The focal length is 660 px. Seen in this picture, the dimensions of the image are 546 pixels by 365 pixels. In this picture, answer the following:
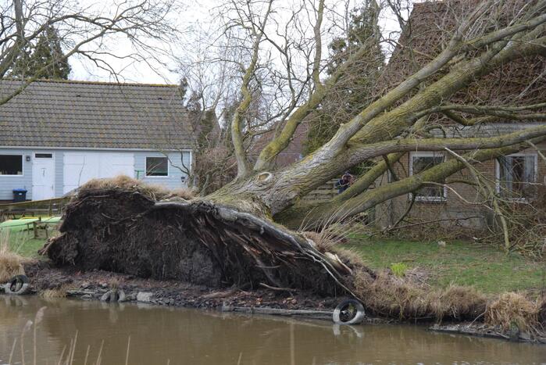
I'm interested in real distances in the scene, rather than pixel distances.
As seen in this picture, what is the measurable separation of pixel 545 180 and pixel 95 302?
10382 millimetres

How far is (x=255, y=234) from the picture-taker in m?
10.9

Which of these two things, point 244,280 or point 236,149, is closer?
point 244,280

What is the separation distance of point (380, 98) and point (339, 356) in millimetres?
7505

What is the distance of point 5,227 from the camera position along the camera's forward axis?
1653cm

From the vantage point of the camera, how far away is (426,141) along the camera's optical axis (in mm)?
13289

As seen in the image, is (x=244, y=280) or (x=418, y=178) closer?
(x=244, y=280)

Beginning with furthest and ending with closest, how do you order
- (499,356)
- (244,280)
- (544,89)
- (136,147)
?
1. (136,147)
2. (544,89)
3. (244,280)
4. (499,356)

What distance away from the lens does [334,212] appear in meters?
13.8

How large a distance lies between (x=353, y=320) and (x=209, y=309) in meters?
2.63

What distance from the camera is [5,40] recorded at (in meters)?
18.0

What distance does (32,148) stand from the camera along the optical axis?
27062mm

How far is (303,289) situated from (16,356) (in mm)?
4663

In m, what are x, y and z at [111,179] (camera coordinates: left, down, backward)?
(3.11, -0.06, -12.76)

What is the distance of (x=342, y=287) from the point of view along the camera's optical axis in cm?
1020

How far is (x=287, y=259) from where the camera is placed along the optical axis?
1076 cm

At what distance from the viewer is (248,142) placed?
878 inches

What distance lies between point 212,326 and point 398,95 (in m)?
6.37

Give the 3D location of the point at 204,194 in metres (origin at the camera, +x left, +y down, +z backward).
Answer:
(2.12, 0.36, -20.48)

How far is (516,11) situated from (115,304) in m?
10.6

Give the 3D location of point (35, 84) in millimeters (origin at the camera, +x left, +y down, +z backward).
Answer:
(10797, -4475, -30172)

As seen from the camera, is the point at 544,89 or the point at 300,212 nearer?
the point at 300,212

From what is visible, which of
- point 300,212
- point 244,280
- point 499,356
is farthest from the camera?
point 300,212
